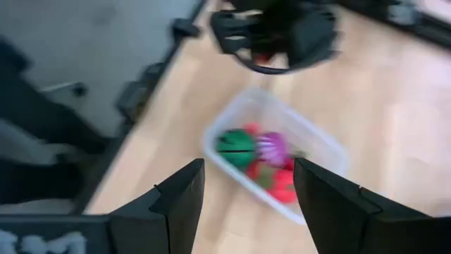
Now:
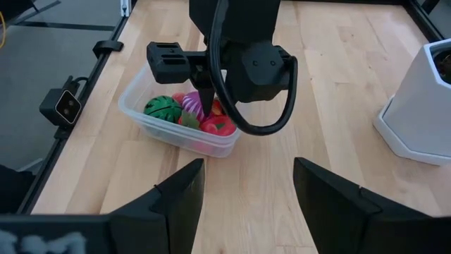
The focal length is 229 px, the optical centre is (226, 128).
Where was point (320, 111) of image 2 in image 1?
[384, 188]
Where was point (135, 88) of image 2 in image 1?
[220, 122]
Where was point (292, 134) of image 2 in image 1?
hidden
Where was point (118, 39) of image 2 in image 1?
[198, 23]
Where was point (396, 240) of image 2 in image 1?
on the gripper
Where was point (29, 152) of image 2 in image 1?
[63, 68]
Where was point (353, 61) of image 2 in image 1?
[437, 137]
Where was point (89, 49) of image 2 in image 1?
out of view
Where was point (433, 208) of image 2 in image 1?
out of view
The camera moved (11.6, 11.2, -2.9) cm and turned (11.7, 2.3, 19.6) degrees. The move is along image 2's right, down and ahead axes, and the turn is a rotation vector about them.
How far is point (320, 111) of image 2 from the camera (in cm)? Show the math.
In image 1: (384, 188)
Lens distortion: small
Without the rotation = (384, 188) rotated by (-11.7, -2.3, -19.6) degrees = (398, 179)
Parallax in x = 398 - 320 = 78 px
Pixels from centre = 398 - 226 = 172 px
Depth = (focal length * move right - pixels from centre * move ahead) / parallax = (229 * 11.6 - 172 * (-2.9)) / 78 = (2656.4 - (-498.8)) / 78 = 3155.2 / 78 = 40.5 cm
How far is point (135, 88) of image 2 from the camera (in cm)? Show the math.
In image 1: (220, 122)
Lens distortion: small
Without the rotation = (220, 122) rotated by (-11.7, -2.3, -19.6) degrees = (217, 172)
Parallax in y = 172 - 88 = 84 px
Pixels from centre = 172 - 128 = 44 px
Depth = (focal length * move down - pixels from centre * move ahead) / parallax = (229 * 11.2 - 44 * (-2.9)) / 84 = (2564.8 - (-127.6)) / 84 = 2692.4 / 84 = 32.1 cm
